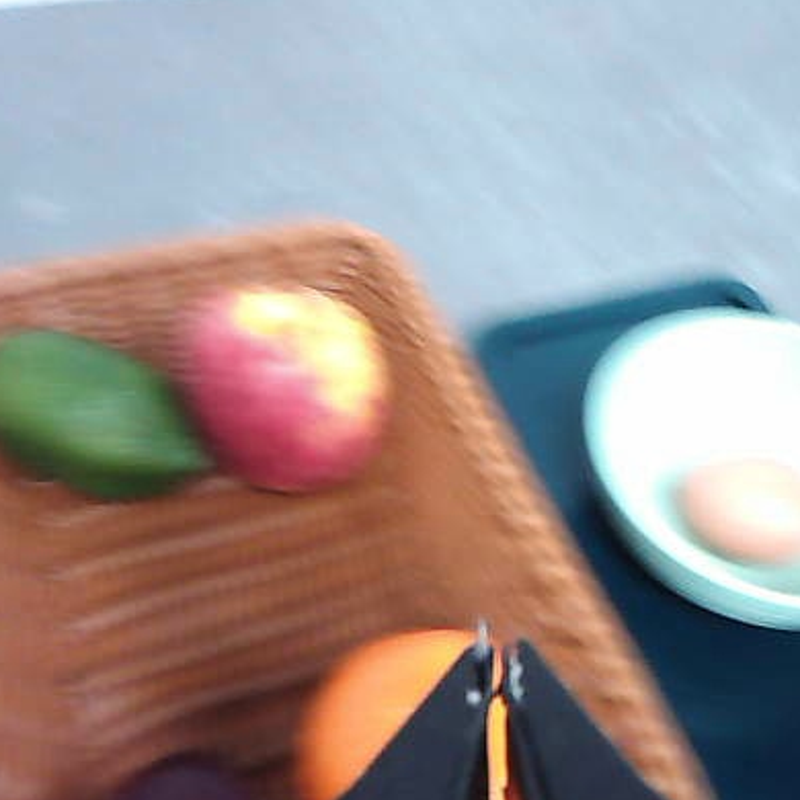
If pixels are streamed from the bottom row upward, does the orange located at (378, 686) arrive after the red apple located at (286, 378)?
no
Suppose the gripper picks items starting from the bottom of the frame and working up. Which of the orange located at (378, 686) or the red apple located at (286, 378) does it pick first?
the orange
Which thirds line would the basket located at (91, 638) have to cross the centre of the frame to reach: right or left?
right
